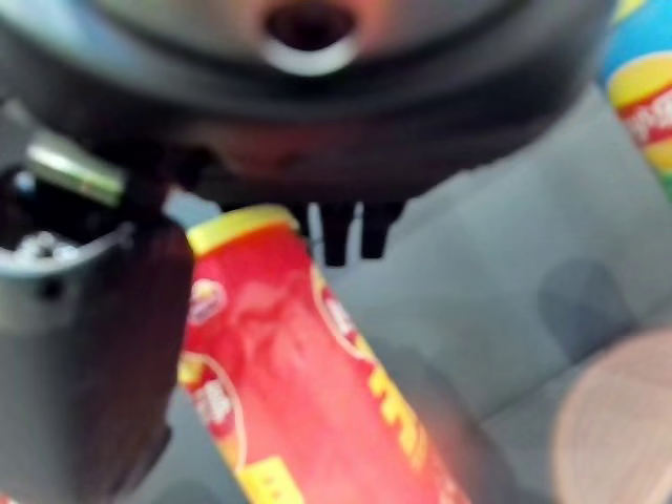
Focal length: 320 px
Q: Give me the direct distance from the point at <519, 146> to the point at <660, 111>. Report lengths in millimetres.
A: 141
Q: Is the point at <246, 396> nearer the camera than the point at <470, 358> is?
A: Yes.
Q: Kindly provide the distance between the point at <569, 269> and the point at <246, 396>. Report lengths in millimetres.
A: 299
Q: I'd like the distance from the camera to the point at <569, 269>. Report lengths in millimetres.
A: 286
